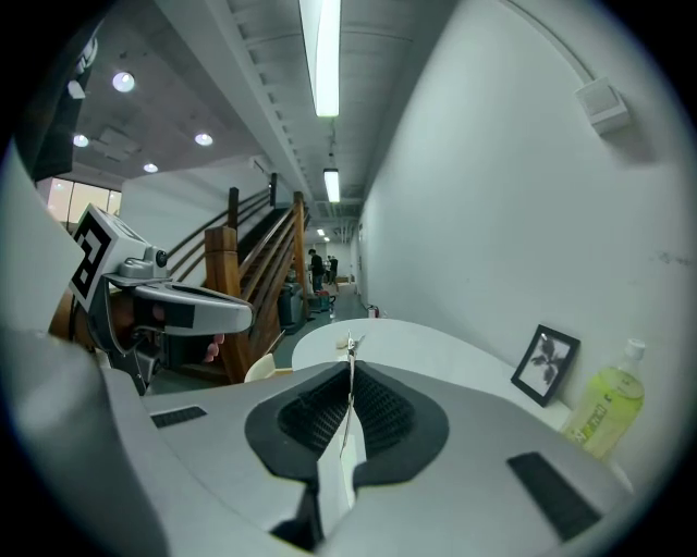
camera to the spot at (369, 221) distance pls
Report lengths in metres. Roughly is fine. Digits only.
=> 2.67
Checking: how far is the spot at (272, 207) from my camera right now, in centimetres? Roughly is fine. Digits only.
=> 464
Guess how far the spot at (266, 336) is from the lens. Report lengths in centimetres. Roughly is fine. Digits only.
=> 170
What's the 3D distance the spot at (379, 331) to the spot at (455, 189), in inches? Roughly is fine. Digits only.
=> 27
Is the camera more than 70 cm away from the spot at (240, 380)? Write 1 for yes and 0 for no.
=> 1
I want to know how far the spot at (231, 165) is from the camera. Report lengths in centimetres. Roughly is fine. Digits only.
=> 255
